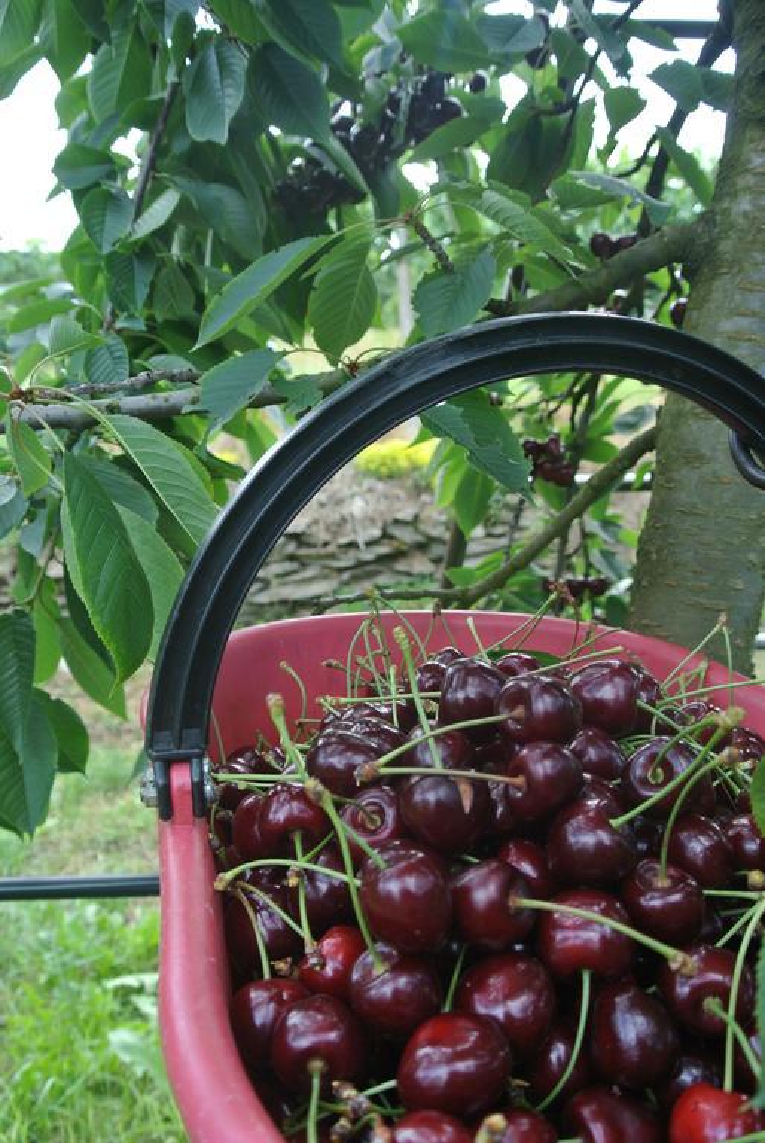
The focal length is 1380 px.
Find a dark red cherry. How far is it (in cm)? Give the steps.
Position in the image: (454, 1064)
Opposite edges: (399, 1090), (506, 1042)
Size in the image = √((506 − 399)² + (1090 − 1042)²) = 117 px
True size ≈ 2.6 cm
Distance = focal length × true size / size in the image = 1380 × 2.6 / 117 = 30.7 cm
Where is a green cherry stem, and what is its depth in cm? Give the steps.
Position in the image: (575, 1044)
Opposite edges: (542, 1111), (590, 971)
Size in the image = √((590 − 542)² + (1111 − 971)²) = 148 px
True size ≈ 3.4 cm
Distance = focal length × true size / size in the image = 1380 × 3.4 / 148 = 31.7 cm
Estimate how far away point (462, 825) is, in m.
0.341
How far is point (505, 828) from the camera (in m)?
0.365
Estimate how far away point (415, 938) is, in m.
0.321
